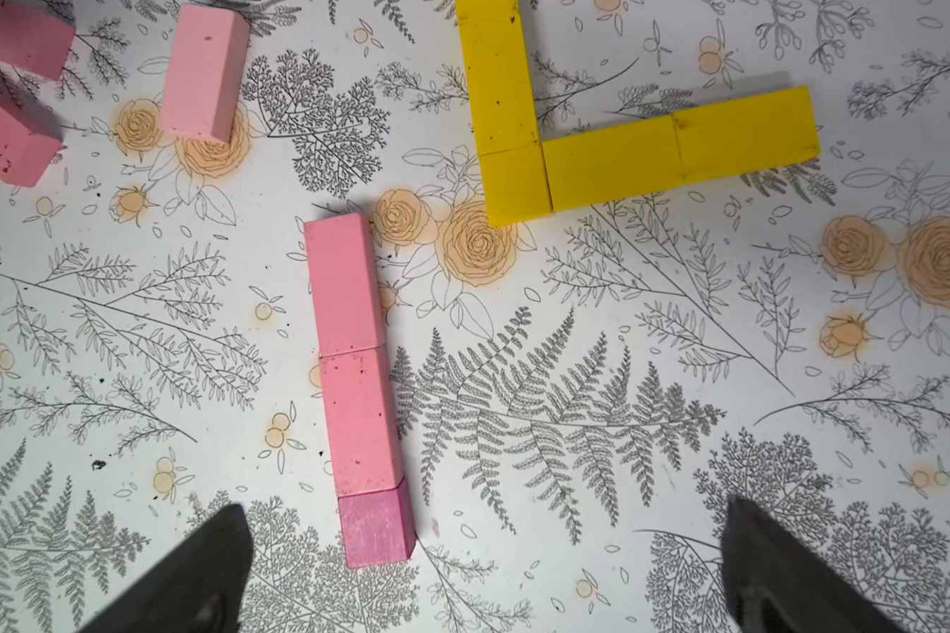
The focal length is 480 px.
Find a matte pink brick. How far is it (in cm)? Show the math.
Position in the image: (378, 514)
Endpoints: (342, 530), (412, 519)
Apparent size = sqrt((412 - 342)^2 + (530 - 519)^2) = 71 px
Real size ≈ 3.2 cm
Distance from the camera = focal length * real size / apparent size = 480 * 3.2 / 71 = 21.6 cm
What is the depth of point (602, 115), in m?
0.24
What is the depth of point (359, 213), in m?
0.23
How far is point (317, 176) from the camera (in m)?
0.25
